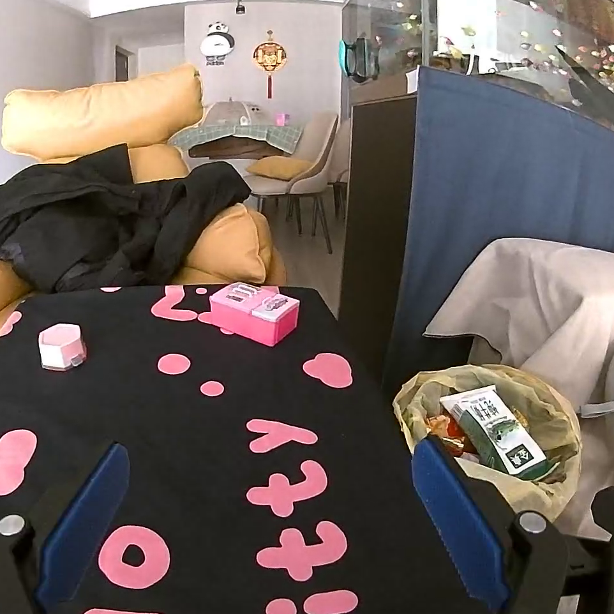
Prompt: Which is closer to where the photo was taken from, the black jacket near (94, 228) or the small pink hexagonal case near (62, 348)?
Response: The small pink hexagonal case

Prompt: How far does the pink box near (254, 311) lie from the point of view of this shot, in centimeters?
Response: 51.9cm

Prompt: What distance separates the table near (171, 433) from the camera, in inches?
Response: 15.0in

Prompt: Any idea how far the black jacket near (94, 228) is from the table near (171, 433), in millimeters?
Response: 529mm

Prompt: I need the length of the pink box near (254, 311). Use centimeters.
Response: 12.7cm

